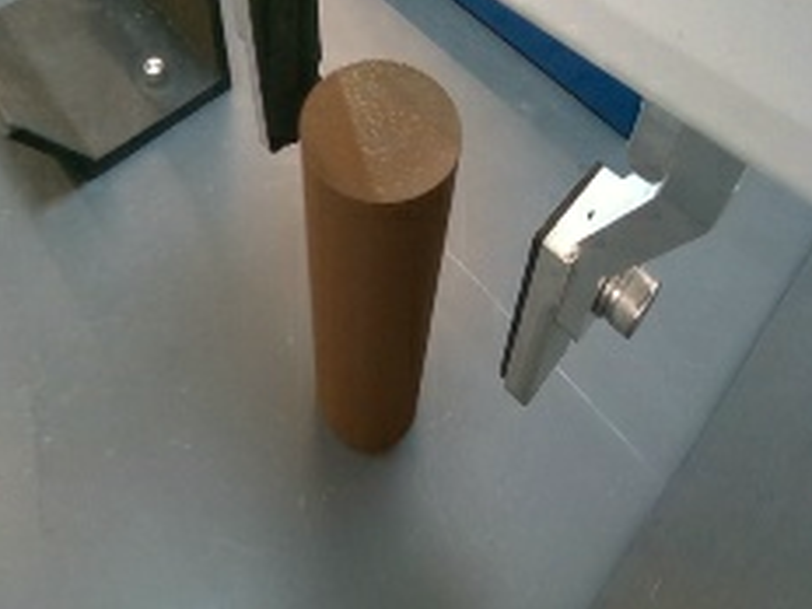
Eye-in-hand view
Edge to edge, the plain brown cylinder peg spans 35mm.
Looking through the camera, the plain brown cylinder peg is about 132mm away.
